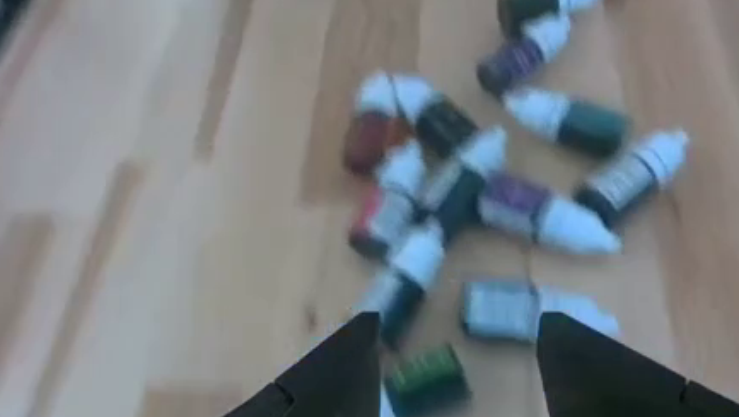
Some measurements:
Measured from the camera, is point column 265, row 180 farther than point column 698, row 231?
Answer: Yep.
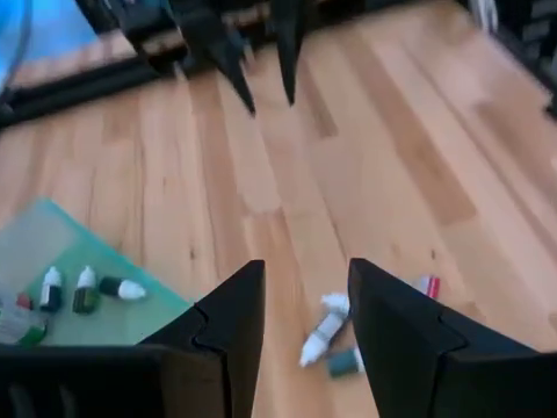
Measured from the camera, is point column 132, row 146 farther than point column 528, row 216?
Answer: Yep.
